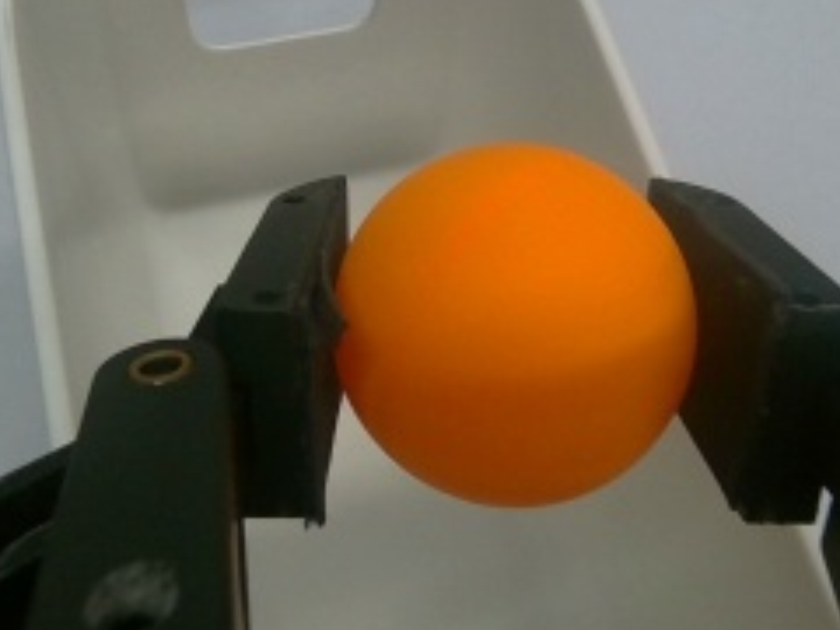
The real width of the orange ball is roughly 4.0 cm.
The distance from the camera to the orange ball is 8.1 cm.
